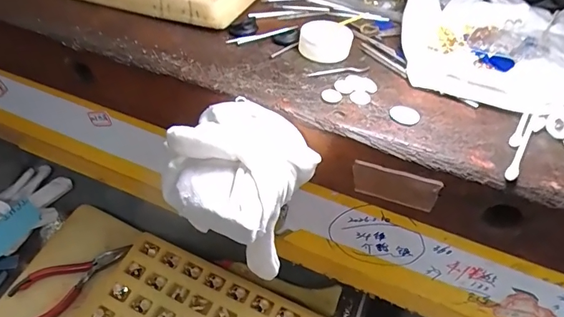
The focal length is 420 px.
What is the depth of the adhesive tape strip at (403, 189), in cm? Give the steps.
Edge pixels: (352, 175), (437, 198)
Actual size ≈ 4.7 cm
Size in pixels = √((437 - 352)² + (198 - 175)²) = 88 px
Distance from the camera = focal length × actual size / size in pixels = 420 × 4.7 / 88 = 22.4 cm
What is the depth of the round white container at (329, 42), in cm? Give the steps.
Edge pixels: (298, 41), (353, 41)
Actual size ≈ 3.4 cm
Size in pixels = 353 - 298 = 55 px
Distance from the camera = focal length × actual size / size in pixels = 420 × 3.4 / 55 = 26.0 cm
